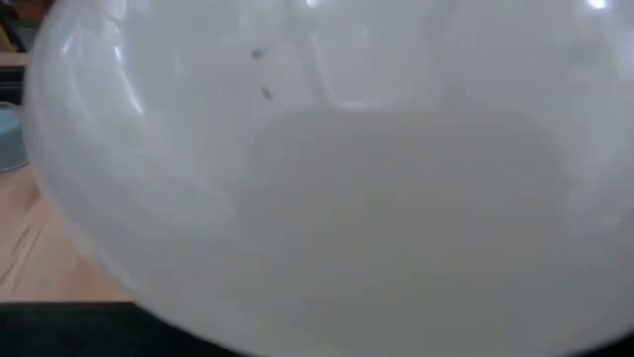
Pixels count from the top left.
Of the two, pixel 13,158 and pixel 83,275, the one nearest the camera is pixel 83,275.
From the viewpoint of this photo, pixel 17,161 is 10.9 inches away.
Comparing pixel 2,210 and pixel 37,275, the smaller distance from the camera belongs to pixel 37,275.
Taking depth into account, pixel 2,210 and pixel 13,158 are 2.4 inches apart.
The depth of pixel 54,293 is 7.5 inches.
